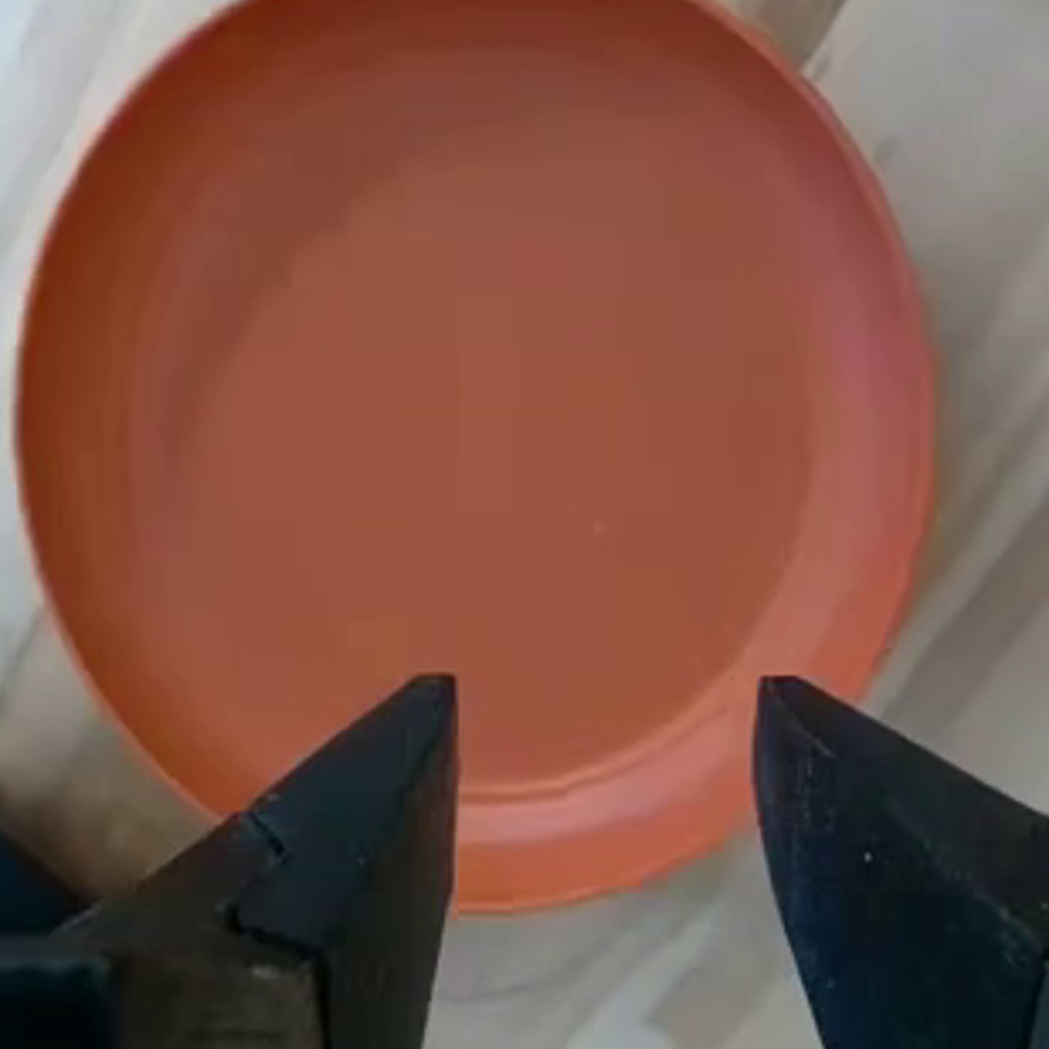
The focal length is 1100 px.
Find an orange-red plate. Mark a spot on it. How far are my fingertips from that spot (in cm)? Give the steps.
Where the fingertips would meet: at (621, 728), depth ≈ 11.0 cm
Orange-red plate: at (480, 405), depth ≈ 24.7 cm
Ahead = object depth − fingertip depth = 24.7 − 11.0 = 13.7 cm
Right of the fingertips ≈ -1.9 cm
Down from the fingertips ≈ -4.8 cm
Total distance = √(ahead² + right² + down²) = √(13.7² + (-1.9)² + (-4.8)²) = 14.6 cm
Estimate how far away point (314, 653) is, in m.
0.263
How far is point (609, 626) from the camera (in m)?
0.243
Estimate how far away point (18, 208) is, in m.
0.284
